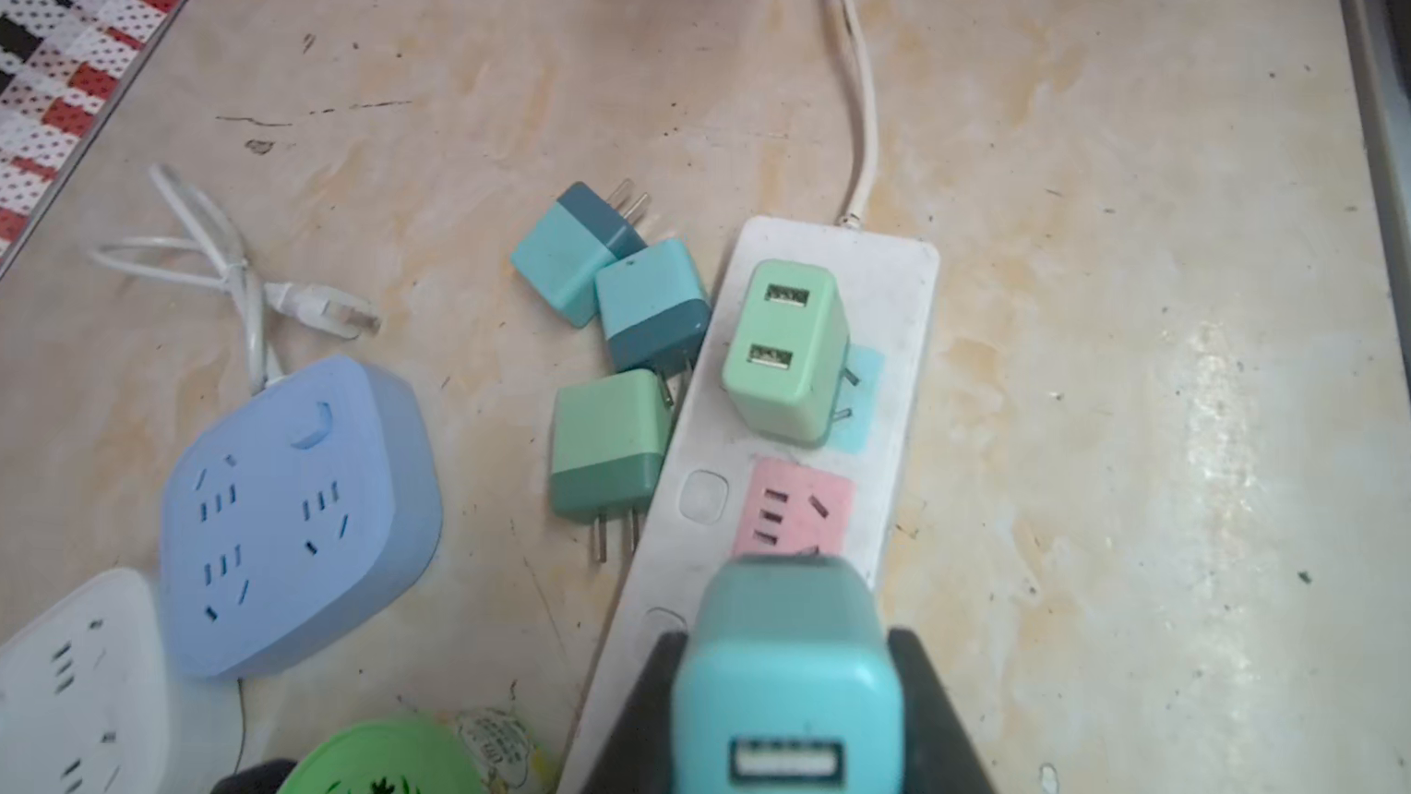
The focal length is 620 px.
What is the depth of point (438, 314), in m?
0.30
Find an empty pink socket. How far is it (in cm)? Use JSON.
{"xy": [798, 521], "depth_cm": 19.9}
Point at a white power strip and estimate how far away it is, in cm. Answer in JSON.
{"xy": [893, 276], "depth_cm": 22.3}
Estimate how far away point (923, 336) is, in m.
0.21
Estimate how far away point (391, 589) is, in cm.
23.8
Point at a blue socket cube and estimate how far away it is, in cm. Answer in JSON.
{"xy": [298, 516], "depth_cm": 23.5}
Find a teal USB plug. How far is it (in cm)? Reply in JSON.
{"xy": [783, 707], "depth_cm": 6.7}
